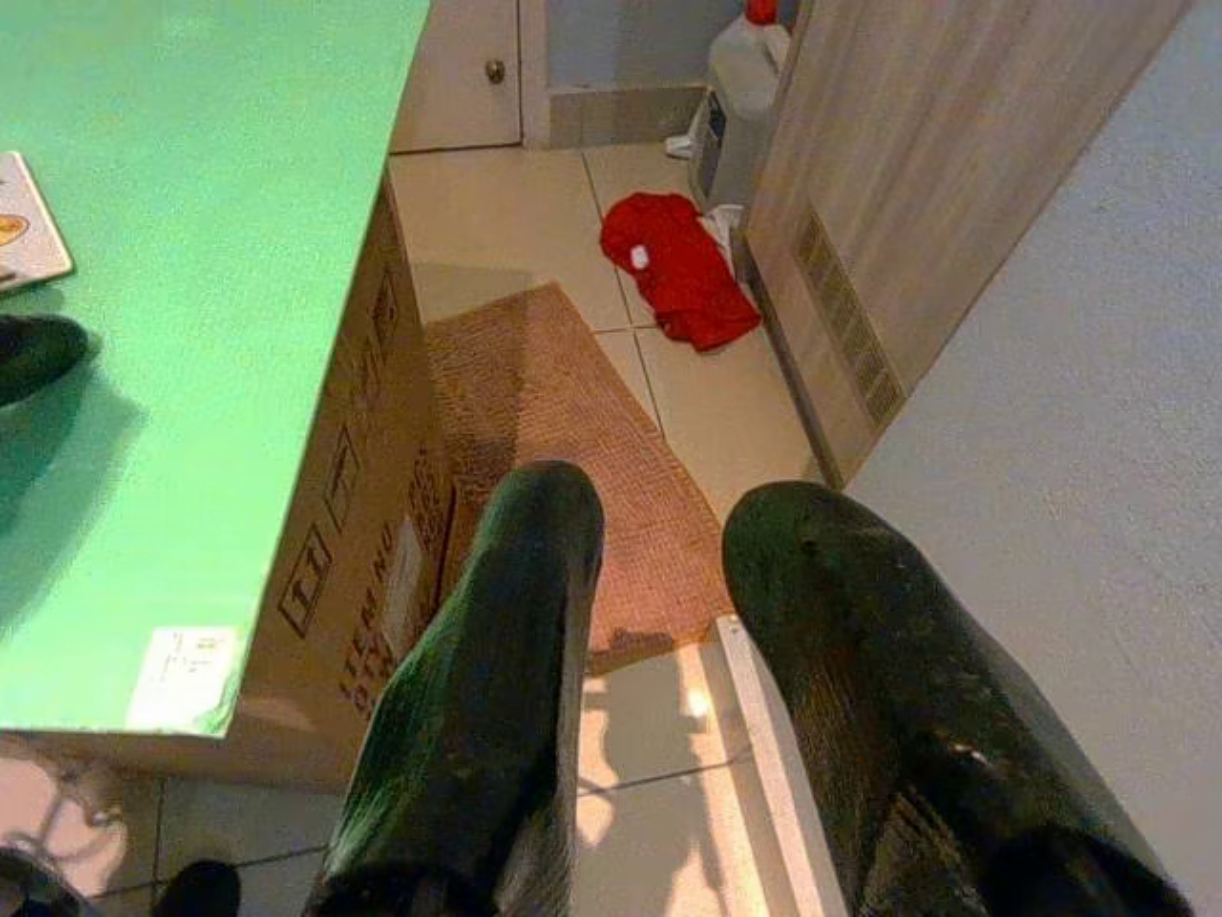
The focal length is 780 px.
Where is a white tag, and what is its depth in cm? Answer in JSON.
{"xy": [188, 660], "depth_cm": 21.2}
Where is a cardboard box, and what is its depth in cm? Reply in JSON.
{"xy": [325, 568], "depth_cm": 29.8}
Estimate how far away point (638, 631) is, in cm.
78.5
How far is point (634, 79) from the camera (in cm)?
103.8
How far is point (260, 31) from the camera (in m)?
0.37
